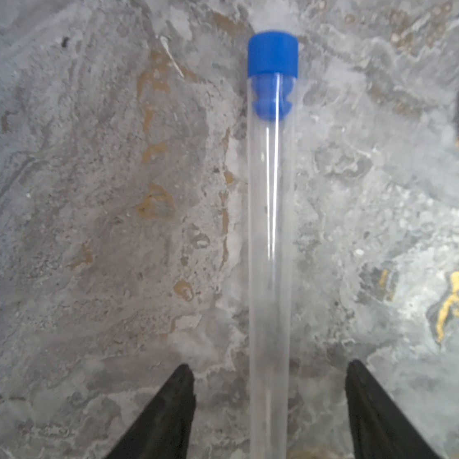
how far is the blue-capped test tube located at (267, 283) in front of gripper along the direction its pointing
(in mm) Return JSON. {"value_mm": 20}
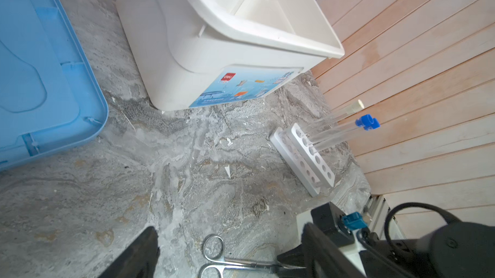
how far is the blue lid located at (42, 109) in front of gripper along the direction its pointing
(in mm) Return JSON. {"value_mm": 112}
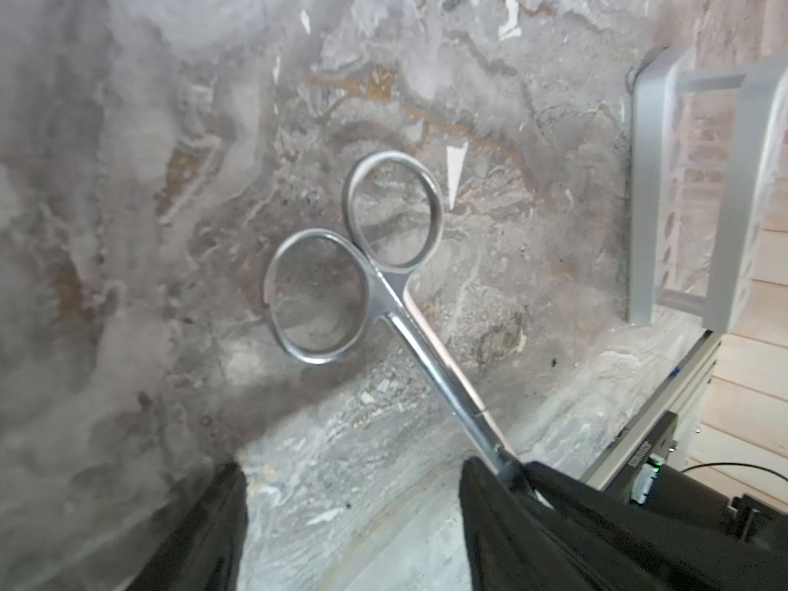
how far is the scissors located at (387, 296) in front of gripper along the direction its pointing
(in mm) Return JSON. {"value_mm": 33}
